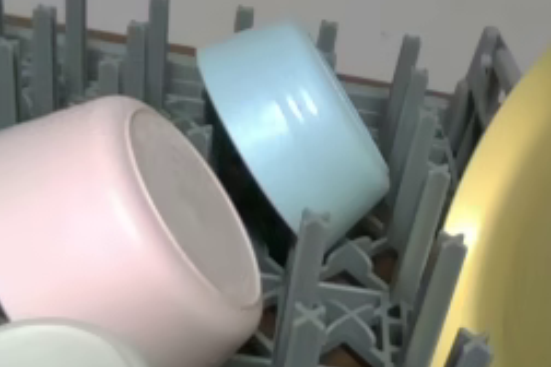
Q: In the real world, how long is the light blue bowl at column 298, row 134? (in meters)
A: 0.101 meters
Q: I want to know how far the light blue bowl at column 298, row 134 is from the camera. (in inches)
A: 12.1 inches
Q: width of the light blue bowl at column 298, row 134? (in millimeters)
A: 55 millimeters
